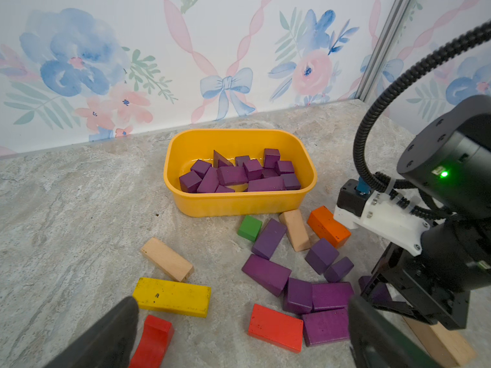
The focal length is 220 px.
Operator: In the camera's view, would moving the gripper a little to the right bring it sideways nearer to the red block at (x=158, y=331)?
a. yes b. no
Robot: b
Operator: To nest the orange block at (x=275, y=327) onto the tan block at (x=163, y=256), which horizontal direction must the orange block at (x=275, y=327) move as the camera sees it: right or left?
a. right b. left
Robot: b
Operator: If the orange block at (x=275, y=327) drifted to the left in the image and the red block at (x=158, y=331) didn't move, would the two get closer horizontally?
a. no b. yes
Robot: b
